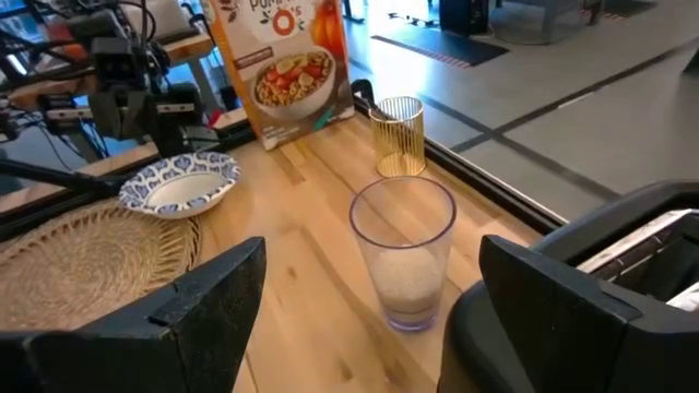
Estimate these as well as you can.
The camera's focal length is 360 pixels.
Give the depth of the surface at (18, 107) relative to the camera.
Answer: It's roughly 54.1in from the lens.
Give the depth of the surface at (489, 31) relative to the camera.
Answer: It's roughly 125.7in from the lens.
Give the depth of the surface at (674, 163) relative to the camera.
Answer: It's roughly 62.5in from the lens.
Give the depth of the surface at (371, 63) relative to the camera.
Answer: It's roughly 122.7in from the lens.
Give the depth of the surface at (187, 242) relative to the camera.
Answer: It's roughly 20.4in from the lens.
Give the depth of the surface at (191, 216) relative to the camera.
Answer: It's roughly 22.0in from the lens.
